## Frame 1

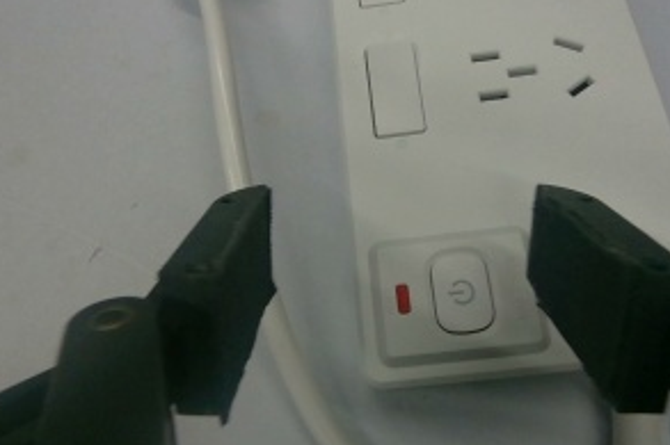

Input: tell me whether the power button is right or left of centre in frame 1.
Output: right
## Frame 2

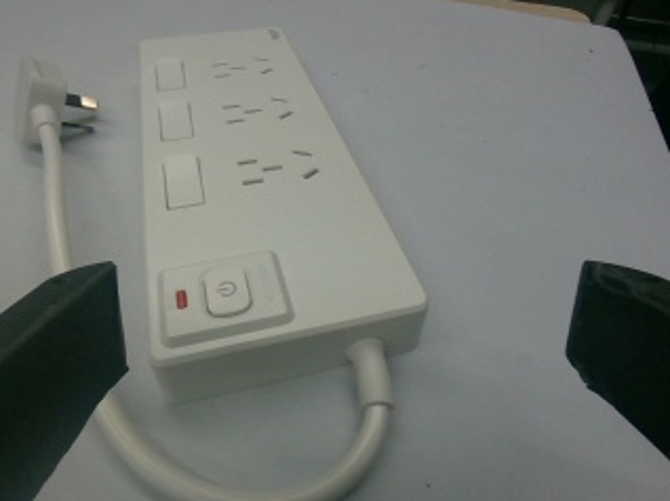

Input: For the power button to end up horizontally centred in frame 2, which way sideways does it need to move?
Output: right
